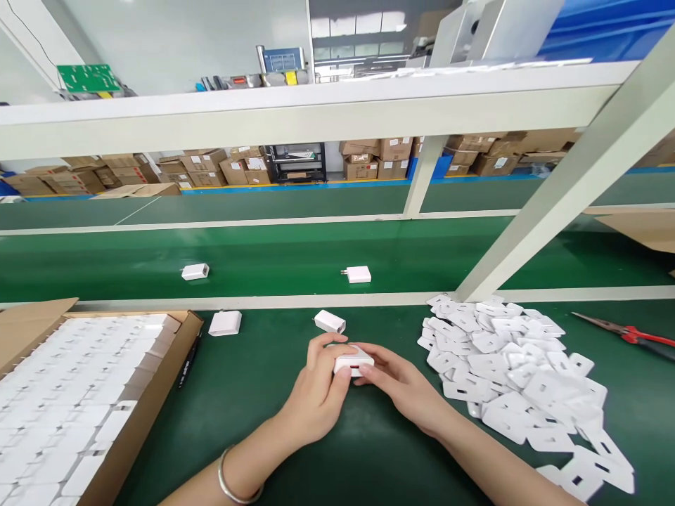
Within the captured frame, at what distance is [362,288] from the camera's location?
1.857ft

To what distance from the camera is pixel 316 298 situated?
0.501 meters

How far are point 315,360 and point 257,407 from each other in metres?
0.177

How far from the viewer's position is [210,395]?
13.67 inches

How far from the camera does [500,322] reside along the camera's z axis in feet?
1.421

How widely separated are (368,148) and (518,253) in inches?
119.02

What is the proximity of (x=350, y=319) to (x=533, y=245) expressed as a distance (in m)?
0.346

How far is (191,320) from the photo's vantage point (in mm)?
407

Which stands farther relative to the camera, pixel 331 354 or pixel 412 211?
pixel 412 211

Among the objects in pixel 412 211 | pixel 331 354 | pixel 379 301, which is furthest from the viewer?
pixel 412 211

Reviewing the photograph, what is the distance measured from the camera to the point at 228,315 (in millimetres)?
447

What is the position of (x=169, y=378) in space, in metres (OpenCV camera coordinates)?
(-0.277, 0.275, 0.348)

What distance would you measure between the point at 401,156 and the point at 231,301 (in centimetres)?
291.8

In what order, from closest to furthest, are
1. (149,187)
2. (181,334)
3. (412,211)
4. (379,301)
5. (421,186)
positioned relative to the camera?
(181,334), (379,301), (421,186), (412,211), (149,187)

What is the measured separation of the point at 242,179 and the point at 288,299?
10.889 ft

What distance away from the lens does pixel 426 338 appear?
1.384ft

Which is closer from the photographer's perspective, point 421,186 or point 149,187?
point 421,186

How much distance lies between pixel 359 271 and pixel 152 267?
1.934 feet

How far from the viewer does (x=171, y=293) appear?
22.53 inches

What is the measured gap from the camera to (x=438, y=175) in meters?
3.069

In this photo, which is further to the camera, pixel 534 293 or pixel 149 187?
pixel 149 187

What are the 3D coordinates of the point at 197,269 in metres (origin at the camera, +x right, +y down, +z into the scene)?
(-0.377, 0.061, 0.576)

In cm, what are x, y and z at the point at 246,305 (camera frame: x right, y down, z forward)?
(-20.5, 15.6, 48.9)
